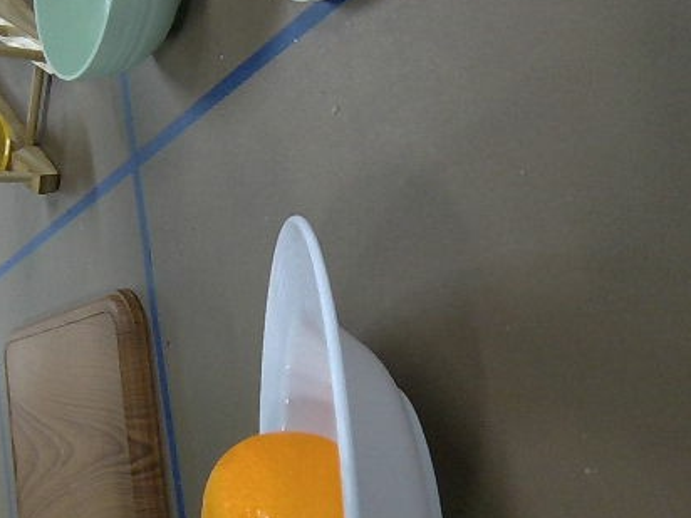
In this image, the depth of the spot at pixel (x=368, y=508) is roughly 18 centimeters.
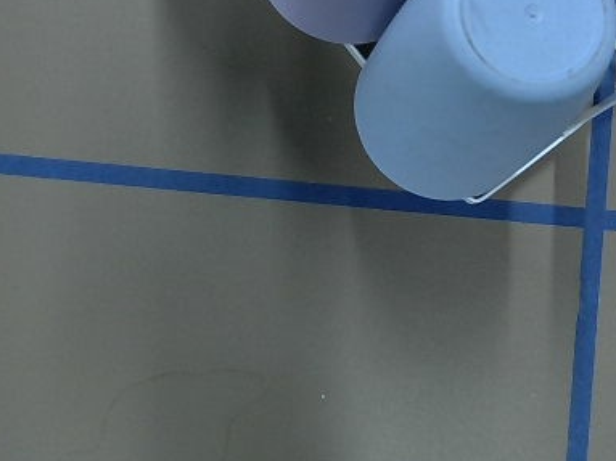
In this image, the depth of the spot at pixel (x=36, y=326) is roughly 39 centimeters.
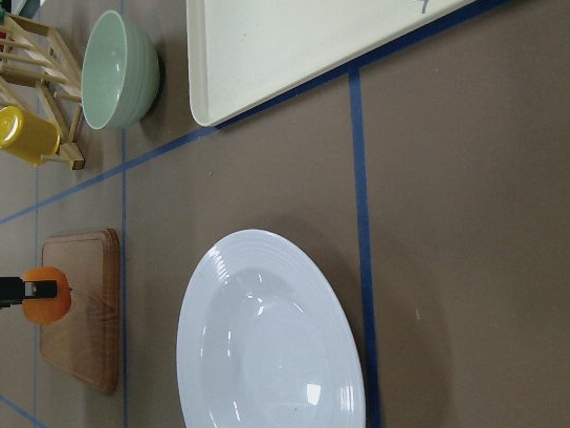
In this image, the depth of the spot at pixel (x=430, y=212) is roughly 30 centimeters.
